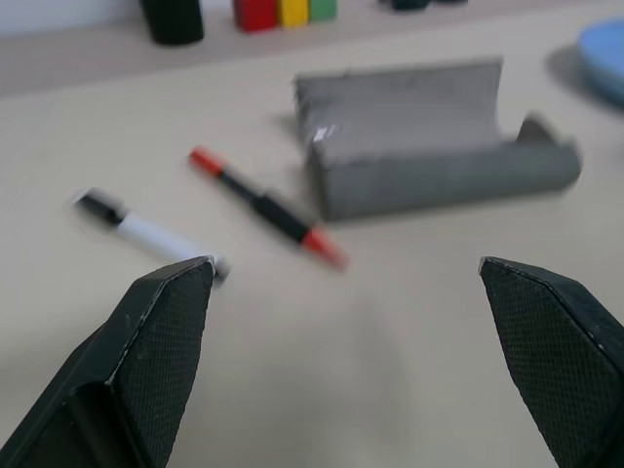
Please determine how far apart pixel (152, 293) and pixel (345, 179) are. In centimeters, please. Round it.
~15 cm
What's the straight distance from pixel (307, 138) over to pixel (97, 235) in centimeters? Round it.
~15 cm
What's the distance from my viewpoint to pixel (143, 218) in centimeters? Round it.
~22 cm
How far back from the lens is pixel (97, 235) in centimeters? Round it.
~21 cm
